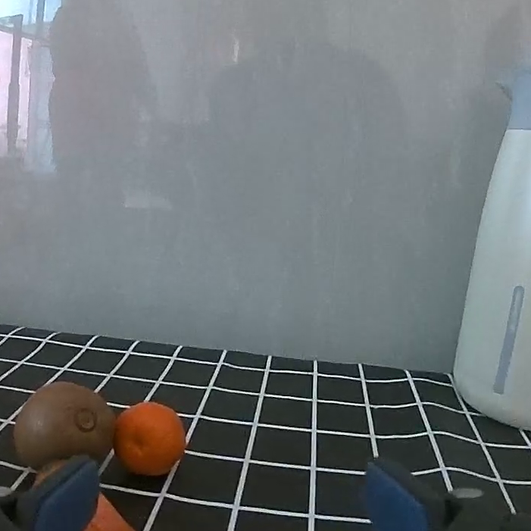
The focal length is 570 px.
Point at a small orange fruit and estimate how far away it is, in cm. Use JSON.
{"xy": [148, 436], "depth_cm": 28.9}
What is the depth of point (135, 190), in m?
0.503
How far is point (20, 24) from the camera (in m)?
0.475
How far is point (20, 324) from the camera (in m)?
0.559
